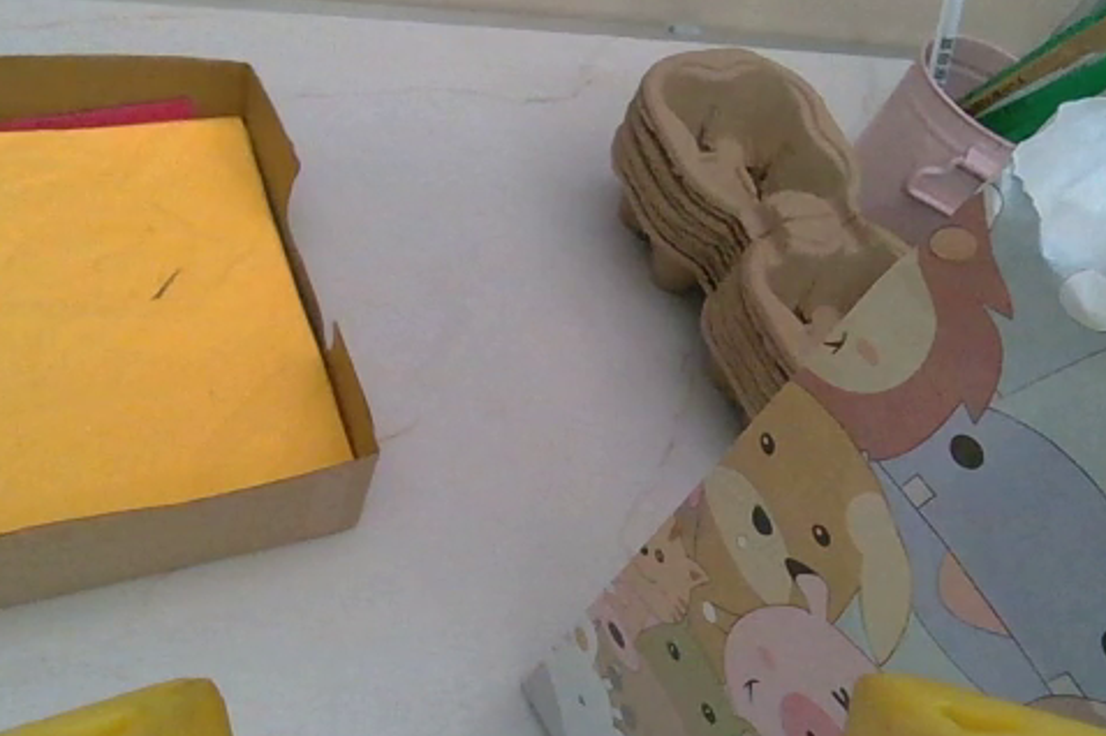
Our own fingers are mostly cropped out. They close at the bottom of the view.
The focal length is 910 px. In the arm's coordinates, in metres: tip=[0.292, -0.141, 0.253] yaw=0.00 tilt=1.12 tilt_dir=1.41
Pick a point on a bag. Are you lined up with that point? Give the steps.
Bag: at (938, 503)
Where the gripper would land if it went straight down: below the picture
Offset right in the picture ≈ 0.079 m
Offset up in the picture ≈ 0.049 m
Picture right, in the arm's axes = (cos(yaw), sin(yaw)) = (cos(0.00), sin(0.00)) = (1.000, 0.000)
Picture up, in the arm's axes = (-sin(yaw), cos(yaw)) = (0.000, 1.000)
Move = offset right × picture right + offset up × picture up = 0.079 × (1.000, 0.000) + 0.049 × (0.000, 1.000) = (0.079, 0.049) m
New position = tip + move = (0.292, -0.141) + (0.079, 0.049) = (0.371, -0.092) m
Distance to move = √(0.079² + 0.049²) = 0.093 m
Lined up (within 0.02 m)? 0.093 ≥ 0.02, so no
